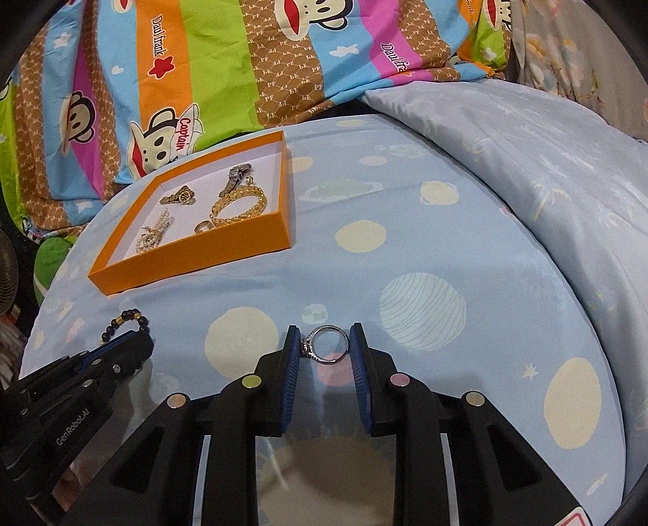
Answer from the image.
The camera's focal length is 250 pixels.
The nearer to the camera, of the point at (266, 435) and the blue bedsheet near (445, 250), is the point at (266, 435).
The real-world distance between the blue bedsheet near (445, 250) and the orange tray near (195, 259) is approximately 17.9 cm.
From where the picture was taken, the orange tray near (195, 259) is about 17.0 cm away.
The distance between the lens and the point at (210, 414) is 6.6 cm.
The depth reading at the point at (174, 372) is 12.5 cm.
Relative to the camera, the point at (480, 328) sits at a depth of 11.5 cm.
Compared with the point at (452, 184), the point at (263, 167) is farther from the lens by 8.1 cm.
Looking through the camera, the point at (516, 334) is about 10.6 cm away.
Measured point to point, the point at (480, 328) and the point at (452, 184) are 14.7 cm apart.
